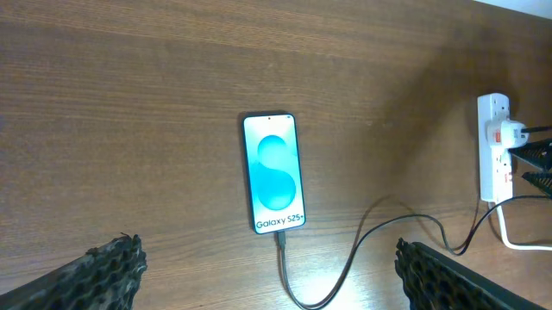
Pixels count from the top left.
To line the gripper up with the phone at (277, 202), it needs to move 0.1cm to the right.
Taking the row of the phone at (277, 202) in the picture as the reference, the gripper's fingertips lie below it.
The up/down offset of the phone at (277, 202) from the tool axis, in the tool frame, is 15.4cm down.
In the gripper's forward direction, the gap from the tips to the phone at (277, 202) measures 24.4cm.
